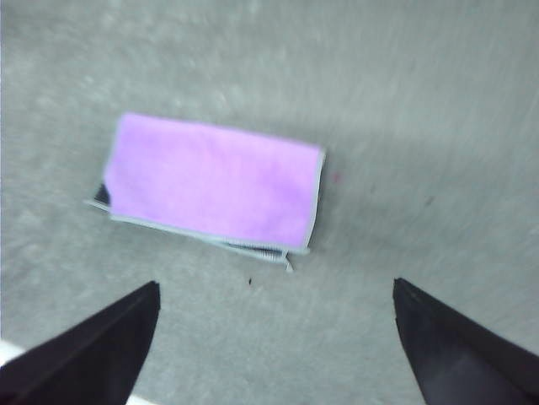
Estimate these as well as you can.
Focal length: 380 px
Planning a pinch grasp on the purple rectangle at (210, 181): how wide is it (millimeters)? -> It's about 118mm across.
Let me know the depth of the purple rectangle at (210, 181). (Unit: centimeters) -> The camera is 39.4cm from the purple rectangle at (210, 181).
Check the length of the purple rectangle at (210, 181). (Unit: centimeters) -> 22.7cm.
